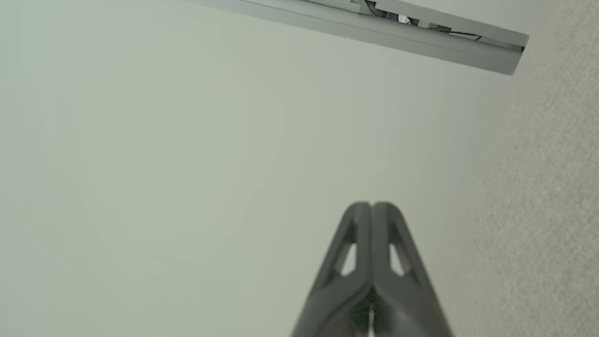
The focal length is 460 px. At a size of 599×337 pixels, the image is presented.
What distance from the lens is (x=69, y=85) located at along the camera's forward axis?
0.761m

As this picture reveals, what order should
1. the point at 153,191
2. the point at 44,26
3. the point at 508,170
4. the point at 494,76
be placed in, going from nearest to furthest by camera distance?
the point at 508,170 < the point at 494,76 < the point at 44,26 < the point at 153,191

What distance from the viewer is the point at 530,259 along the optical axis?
0.253 metres

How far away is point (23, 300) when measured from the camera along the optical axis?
1047 mm

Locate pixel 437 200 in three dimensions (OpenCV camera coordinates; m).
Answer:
(0.243, 0.055, 0.787)

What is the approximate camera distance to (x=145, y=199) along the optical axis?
2.836ft

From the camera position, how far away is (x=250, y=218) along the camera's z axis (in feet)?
2.836

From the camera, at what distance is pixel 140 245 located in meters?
0.928

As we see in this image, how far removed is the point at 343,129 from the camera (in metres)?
0.739

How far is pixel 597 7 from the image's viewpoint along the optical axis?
9.49 inches

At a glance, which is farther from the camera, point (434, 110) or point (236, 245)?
point (236, 245)

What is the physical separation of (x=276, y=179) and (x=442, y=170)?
0.934 ft

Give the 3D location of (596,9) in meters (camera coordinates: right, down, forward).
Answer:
(0.170, -0.093, 0.243)

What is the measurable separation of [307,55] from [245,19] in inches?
3.81

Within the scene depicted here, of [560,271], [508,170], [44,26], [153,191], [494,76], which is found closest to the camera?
[560,271]

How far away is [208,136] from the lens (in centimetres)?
77.8

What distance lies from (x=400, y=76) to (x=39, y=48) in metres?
0.526

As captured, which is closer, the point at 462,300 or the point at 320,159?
the point at 462,300

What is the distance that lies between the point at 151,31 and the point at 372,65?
31.8 centimetres

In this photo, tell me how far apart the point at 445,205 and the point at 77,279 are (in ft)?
2.463

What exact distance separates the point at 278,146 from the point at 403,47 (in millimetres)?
259

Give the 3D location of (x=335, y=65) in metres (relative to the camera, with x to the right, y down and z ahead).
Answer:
(0.054, -0.154, 0.684)

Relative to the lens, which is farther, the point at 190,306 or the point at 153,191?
the point at 190,306
